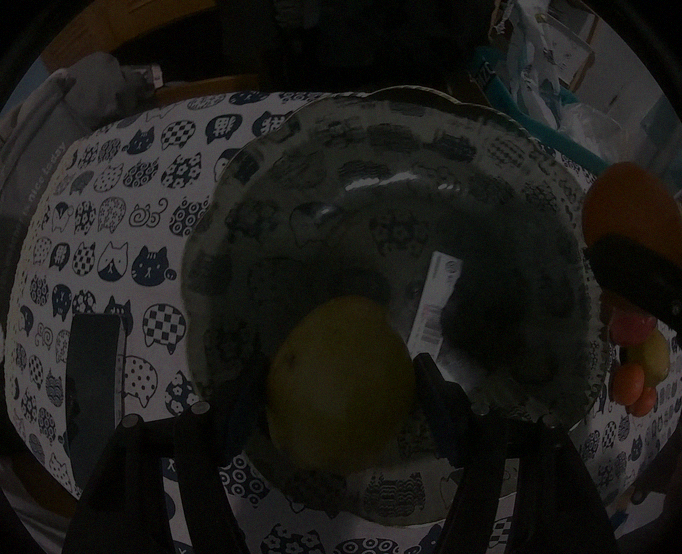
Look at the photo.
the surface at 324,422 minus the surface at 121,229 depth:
-8.7 cm
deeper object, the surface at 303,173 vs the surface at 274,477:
the surface at 303,173
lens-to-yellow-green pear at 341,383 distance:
8.5 cm
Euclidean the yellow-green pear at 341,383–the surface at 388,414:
2.2 cm
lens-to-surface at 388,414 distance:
8.6 cm
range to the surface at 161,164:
17.9 cm
